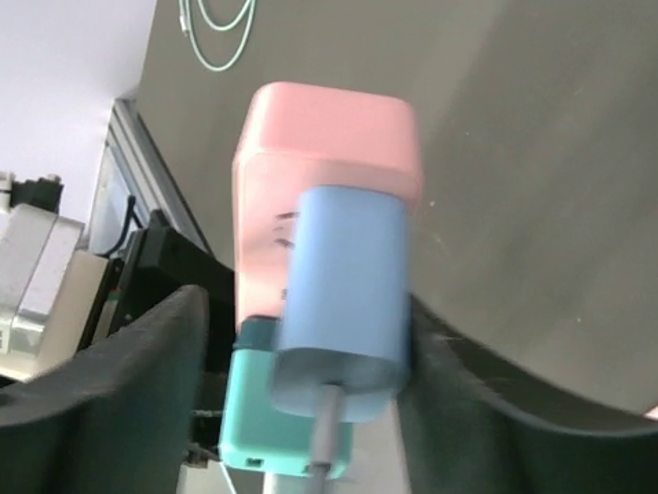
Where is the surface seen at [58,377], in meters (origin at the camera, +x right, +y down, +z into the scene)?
(-0.043, 0.021, 0.085)

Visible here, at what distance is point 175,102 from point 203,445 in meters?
0.429

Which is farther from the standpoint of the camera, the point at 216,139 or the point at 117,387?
the point at 216,139

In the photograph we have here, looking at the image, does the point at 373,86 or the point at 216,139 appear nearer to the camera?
the point at 373,86

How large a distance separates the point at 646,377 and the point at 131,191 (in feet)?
2.062

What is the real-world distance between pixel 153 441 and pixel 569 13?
24.3cm

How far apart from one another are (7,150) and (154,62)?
0.887 ft

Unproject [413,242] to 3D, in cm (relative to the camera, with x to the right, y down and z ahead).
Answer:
(5.1, -0.3, 32.7)

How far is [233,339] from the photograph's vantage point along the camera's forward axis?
10.82 inches

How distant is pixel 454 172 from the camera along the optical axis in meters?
0.297

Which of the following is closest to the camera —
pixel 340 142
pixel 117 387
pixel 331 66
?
pixel 117 387

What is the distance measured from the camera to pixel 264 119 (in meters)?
0.127

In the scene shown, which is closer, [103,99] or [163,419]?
[163,419]

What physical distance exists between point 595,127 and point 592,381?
11.4 centimetres

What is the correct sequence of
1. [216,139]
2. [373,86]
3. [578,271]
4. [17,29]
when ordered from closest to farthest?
[578,271], [373,86], [216,139], [17,29]

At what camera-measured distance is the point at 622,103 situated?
0.743 ft

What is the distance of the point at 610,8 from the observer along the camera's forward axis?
22.5 centimetres

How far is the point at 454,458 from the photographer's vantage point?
0.088 m

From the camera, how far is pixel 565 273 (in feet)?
0.838

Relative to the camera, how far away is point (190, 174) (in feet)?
1.854

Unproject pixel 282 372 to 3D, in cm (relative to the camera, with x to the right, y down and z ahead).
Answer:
(-1.0, 2.6, 11.2)

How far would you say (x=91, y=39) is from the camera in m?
0.662

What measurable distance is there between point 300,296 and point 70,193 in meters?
0.807
